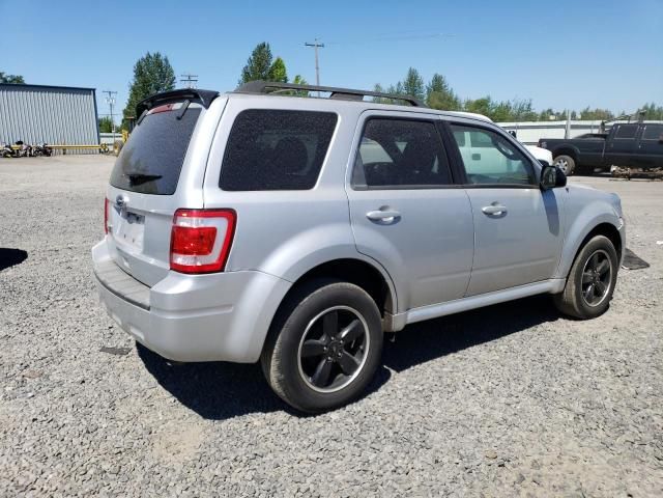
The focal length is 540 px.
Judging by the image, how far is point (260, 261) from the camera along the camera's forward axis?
289cm

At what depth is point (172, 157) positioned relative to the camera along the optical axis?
3031mm

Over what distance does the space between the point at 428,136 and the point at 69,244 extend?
20.1ft

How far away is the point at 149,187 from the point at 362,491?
78.9 inches

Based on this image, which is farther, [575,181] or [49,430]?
[575,181]

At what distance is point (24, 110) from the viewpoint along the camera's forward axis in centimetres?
4344

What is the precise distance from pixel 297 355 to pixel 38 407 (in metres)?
1.64

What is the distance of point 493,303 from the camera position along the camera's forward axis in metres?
4.16

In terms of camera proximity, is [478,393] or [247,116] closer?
[247,116]

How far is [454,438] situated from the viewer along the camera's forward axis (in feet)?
9.88

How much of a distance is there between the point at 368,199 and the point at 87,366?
2.34 meters

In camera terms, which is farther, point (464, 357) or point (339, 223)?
point (464, 357)

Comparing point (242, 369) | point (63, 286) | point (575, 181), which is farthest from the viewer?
point (575, 181)

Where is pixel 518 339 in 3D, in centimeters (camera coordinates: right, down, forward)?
(154, 75, 446)

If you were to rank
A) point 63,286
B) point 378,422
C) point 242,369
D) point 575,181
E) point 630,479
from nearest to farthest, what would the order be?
point 630,479, point 378,422, point 242,369, point 63,286, point 575,181

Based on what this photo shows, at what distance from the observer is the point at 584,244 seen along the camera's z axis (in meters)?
4.79

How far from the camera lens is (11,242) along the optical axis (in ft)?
26.4

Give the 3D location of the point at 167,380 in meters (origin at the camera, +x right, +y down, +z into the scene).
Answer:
(-1.13, 0.90, 3.71)

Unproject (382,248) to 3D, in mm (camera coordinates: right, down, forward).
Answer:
(316, -3, 3332)

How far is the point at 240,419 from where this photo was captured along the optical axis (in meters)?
3.21

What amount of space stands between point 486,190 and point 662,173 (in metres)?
20.9

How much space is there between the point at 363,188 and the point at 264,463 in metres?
1.66

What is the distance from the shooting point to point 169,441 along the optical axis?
2.97 m
